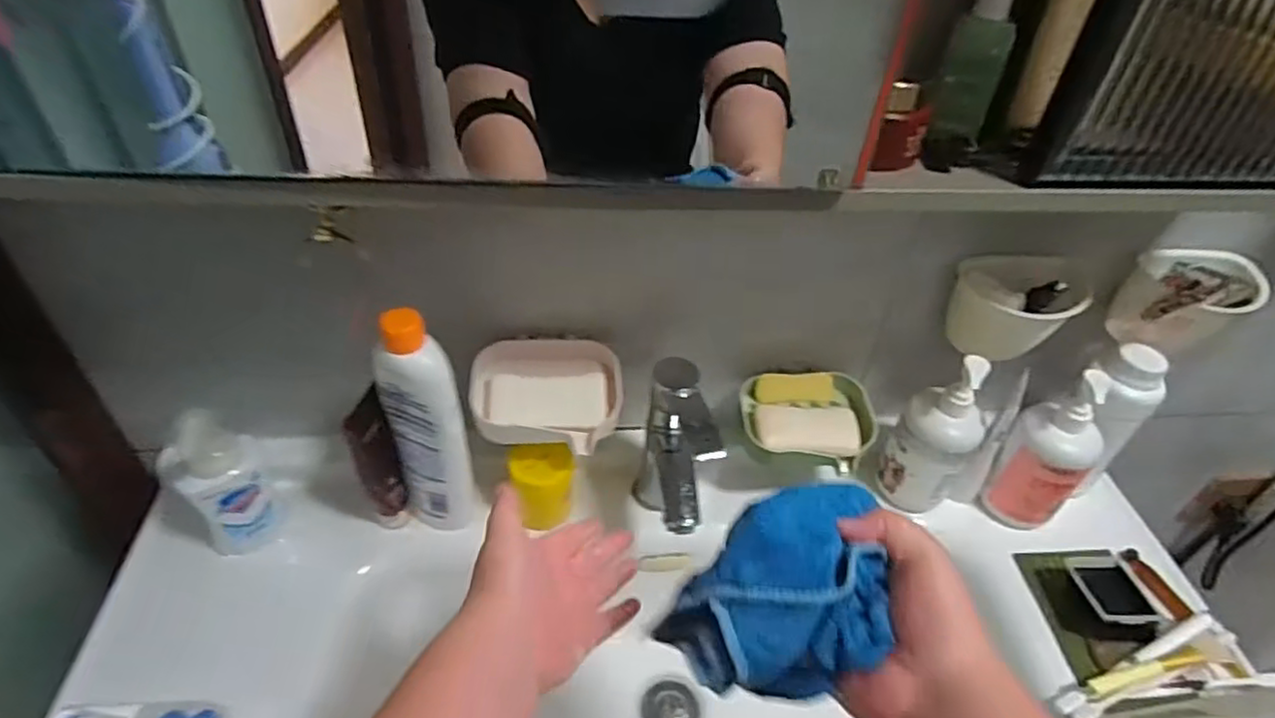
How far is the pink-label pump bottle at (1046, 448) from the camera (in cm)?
66.3
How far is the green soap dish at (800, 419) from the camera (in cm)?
68.7
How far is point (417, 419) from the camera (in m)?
0.57
